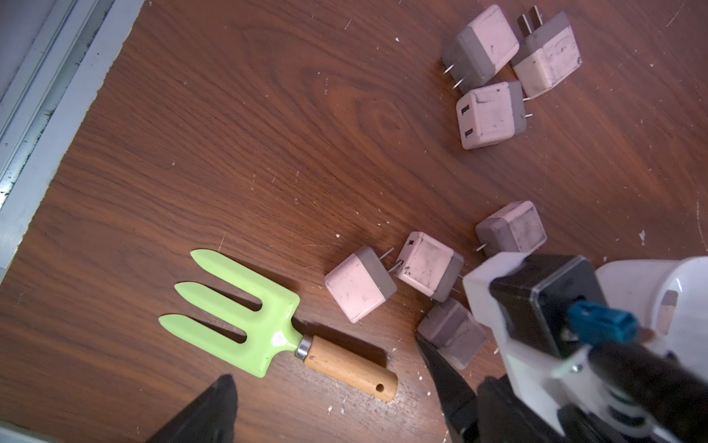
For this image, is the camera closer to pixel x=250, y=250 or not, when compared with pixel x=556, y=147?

Yes.

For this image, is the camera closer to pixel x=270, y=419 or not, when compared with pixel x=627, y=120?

Yes.

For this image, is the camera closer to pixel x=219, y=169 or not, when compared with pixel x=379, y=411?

Yes.

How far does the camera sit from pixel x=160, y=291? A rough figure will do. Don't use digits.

Nineteen centimetres.

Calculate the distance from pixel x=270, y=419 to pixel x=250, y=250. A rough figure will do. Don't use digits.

Fourteen centimetres.

